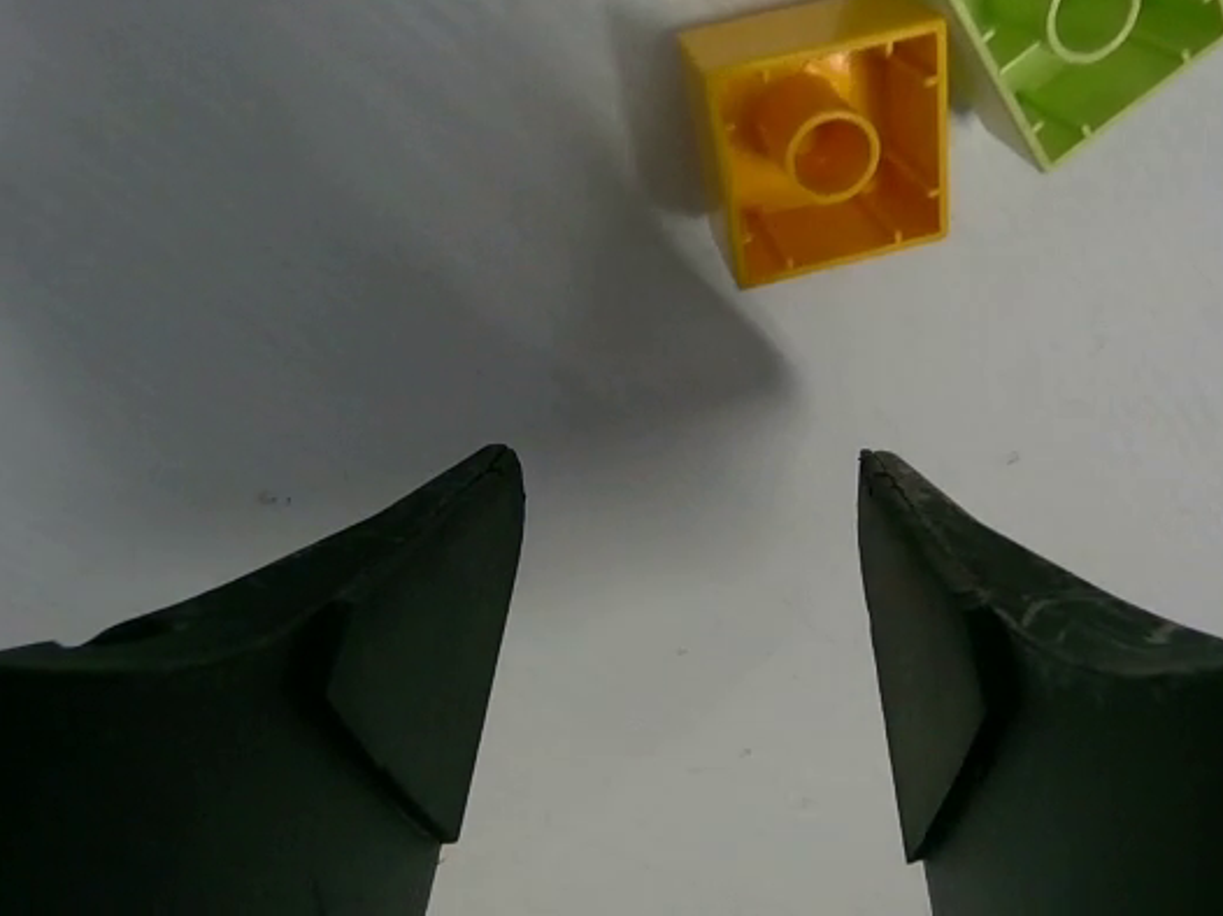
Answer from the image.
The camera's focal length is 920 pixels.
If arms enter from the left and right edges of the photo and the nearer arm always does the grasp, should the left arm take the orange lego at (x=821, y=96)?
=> No.
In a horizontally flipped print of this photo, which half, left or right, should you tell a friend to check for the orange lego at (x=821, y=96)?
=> Left.
